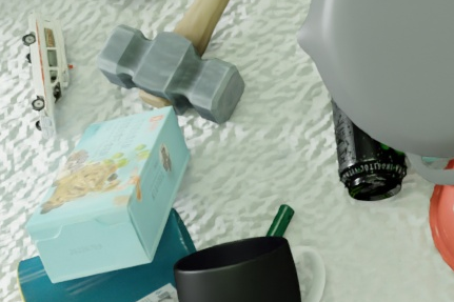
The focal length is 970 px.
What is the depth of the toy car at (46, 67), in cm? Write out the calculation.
Edge pixels: (36, 13), (54, 135)
Physical size ≈ 11.0 cm
Size in pixels = √((54 - 36)² + (135 - 13)²) = 123 px
Depth = focal length × physical size / size in pixels = 970 × 11.0 / 123 = 86.7 cm
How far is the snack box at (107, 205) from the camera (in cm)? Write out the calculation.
Edge pixels: (107, 120), (107, 272)
Physical size ≈ 11.5 cm
Size in pixels = 272 - 120 = 152 px
Depth = focal length × physical size / size in pixels = 970 × 11.5 / 152 = 73.4 cm
